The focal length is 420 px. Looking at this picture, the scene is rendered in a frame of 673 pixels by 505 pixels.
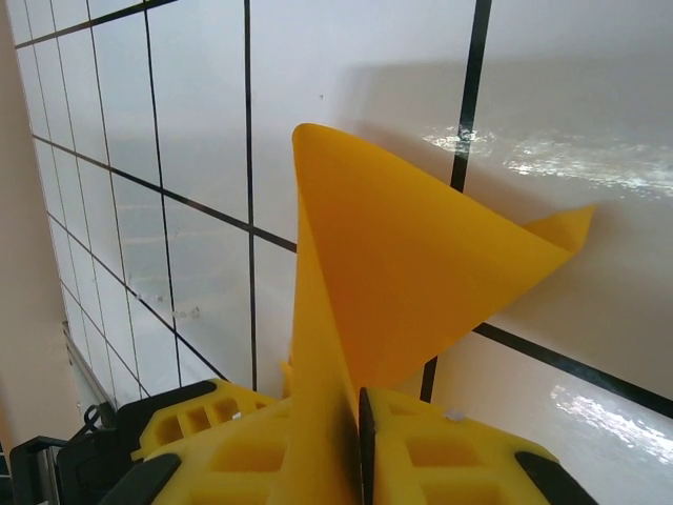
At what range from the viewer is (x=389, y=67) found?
11.7cm

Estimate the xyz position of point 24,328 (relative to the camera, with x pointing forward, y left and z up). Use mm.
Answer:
(622, 471, -108)

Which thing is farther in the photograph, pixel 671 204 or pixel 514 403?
pixel 514 403

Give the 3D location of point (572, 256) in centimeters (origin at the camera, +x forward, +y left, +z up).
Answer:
(9.2, -5.3, 0.0)

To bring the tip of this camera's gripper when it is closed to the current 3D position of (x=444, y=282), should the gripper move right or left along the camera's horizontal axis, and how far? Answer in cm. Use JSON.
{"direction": "right", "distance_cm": 2.8}

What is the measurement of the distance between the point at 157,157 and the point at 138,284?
12.3 centimetres

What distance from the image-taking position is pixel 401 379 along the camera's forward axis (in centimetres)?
13.5

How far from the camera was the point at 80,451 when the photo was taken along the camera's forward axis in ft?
0.50

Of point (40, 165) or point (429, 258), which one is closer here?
point (429, 258)

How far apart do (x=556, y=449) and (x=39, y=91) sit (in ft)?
1.81

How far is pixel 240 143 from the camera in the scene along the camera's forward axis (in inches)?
7.10

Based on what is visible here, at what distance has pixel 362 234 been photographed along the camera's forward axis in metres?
0.12

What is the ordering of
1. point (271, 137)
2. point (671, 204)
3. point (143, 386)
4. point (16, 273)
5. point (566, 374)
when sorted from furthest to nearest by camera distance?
point (16, 273) → point (143, 386) → point (271, 137) → point (566, 374) → point (671, 204)

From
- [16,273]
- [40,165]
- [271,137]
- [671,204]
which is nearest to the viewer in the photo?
[671,204]

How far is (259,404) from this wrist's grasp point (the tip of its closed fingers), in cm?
9.7

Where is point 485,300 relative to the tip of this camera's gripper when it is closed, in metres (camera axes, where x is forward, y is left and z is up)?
(0.016, -0.037, 0.023)

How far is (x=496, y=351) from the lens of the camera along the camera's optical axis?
0.11 meters

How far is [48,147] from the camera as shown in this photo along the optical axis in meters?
0.47

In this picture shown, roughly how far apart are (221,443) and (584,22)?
0.10 metres

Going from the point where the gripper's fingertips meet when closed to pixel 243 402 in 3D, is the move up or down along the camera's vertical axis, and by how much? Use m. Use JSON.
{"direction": "down", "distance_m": 0.027}

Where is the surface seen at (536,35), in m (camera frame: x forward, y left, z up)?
(0.088, -0.043, 0.048)

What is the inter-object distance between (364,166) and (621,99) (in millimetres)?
63

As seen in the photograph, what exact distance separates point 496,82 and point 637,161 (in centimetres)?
3.5

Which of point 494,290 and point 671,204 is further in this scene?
point 494,290

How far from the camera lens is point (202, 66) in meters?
0.19

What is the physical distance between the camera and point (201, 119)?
0.658ft

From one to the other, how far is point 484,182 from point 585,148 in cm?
2.3
